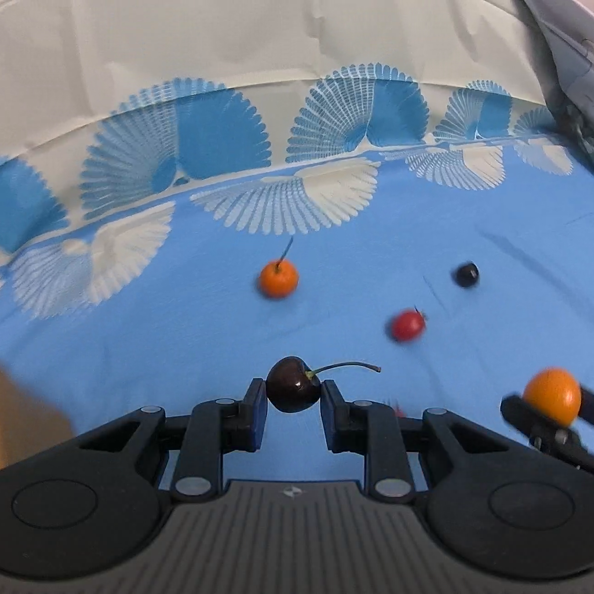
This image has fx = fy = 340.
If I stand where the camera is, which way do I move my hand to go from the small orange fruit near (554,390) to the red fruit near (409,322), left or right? left
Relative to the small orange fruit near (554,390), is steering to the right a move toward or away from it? toward
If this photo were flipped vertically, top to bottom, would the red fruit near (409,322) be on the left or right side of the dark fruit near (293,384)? right
